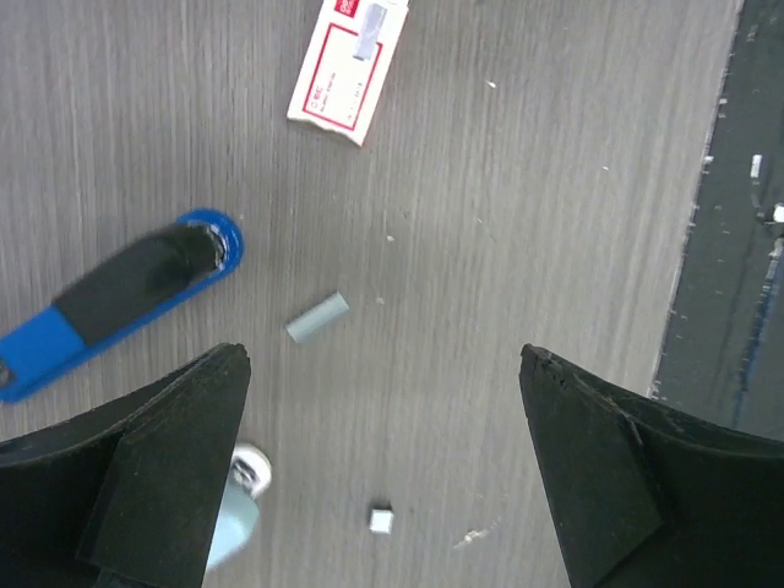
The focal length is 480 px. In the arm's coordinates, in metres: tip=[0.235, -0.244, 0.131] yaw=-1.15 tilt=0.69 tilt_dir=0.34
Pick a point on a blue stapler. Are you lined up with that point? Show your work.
Blue stapler: pixel (112, 300)
Going straight down, the gripper lands at: (369, 290)
Offset right in the image ≈ -0.109 m
Offset up in the image ≈ 0.007 m, after correcting for the viewing angle (in raw pixels, the point is below the landing spot)
Image right, in the arm's axes = (cos(yaw), sin(yaw)) = (cos(-1.15), sin(-1.15)) = (0.408, -0.913)
Image up, in the arm's axes = (-sin(yaw), cos(yaw)) = (0.913, 0.408)
Move = offset right × image right + offset up × image up = -0.109 × (0.408, -0.913) + 0.007 × (0.913, 0.408) = (-0.038, 0.102) m
Target = tip + move = (0.235, -0.244) + (-0.038, 0.102) = (0.197, -0.142) m
Length of the move = √((-0.038)² + 0.102²) = 0.109 m
Lined up (within 0.02 m)? 0.109 ≥ 0.02, so no
